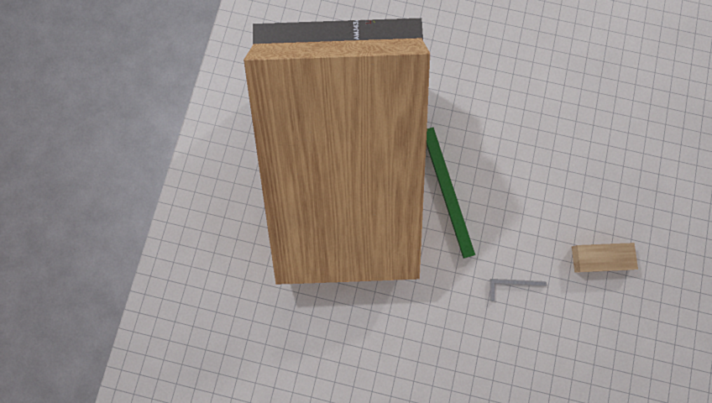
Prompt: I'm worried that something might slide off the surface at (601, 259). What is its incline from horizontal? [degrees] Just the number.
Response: 0

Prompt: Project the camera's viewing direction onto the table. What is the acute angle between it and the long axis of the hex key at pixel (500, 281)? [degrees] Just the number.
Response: 87

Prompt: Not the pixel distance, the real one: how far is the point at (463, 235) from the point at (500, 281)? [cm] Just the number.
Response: 5

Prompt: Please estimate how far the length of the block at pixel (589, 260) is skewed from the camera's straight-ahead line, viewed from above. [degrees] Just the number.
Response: 88

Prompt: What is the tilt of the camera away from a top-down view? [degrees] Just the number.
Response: 10

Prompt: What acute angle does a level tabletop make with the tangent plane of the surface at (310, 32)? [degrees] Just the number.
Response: 0

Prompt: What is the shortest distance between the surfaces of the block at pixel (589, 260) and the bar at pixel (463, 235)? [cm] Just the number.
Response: 9

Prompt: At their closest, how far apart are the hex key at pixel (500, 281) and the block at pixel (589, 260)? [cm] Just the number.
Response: 3

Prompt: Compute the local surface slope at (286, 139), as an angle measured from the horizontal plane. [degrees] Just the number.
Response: 41

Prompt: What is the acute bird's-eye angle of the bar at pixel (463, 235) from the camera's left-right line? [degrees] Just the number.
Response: 74

